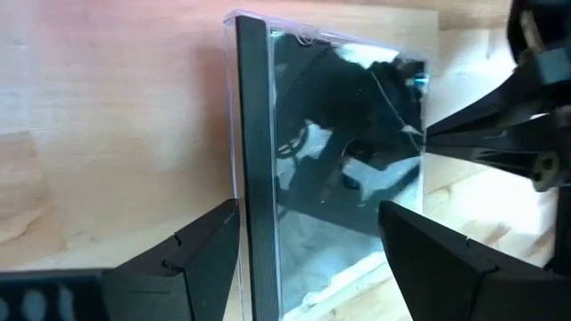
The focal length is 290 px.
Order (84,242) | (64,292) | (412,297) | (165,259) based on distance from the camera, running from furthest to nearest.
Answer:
(84,242)
(412,297)
(165,259)
(64,292)

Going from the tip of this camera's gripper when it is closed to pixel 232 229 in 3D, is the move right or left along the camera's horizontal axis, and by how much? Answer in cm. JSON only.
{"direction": "left", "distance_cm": 2.7}

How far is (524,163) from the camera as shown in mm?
160

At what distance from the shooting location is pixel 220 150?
5.19 inches

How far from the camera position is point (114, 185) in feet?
0.359

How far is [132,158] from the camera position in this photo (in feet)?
0.367

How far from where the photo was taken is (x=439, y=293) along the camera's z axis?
2.86 inches

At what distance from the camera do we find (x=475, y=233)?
0.916 feet

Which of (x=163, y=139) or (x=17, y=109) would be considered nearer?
(x=17, y=109)

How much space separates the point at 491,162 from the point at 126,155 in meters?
0.194

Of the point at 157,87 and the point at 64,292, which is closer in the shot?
the point at 64,292

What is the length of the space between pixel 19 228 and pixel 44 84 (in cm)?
4.9

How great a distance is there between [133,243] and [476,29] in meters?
0.278

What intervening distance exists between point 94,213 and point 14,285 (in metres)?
0.083

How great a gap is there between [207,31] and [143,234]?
0.290 feet

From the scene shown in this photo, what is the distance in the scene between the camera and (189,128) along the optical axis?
0.123 meters

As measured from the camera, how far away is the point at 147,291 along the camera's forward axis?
46mm

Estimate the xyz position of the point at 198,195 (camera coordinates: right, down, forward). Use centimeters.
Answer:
(-4.0, 1.5, 12.8)

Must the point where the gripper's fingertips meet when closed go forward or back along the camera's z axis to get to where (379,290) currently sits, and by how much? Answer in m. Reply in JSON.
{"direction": "forward", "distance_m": 0.099}

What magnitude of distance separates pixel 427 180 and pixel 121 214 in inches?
8.03

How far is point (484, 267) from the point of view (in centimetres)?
6.0

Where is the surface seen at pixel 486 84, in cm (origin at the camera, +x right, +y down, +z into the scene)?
(17.0, -6.8, 24.5)

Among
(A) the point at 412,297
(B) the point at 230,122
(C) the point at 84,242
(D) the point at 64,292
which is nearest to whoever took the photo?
(D) the point at 64,292

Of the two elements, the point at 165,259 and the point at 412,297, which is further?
the point at 412,297

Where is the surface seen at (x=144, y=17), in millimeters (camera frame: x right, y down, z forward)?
(-54, -55, 108)

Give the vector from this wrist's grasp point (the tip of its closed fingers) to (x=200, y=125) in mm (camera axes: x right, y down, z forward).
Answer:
(-48, -35, 16)

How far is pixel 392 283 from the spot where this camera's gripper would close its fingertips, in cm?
14.5
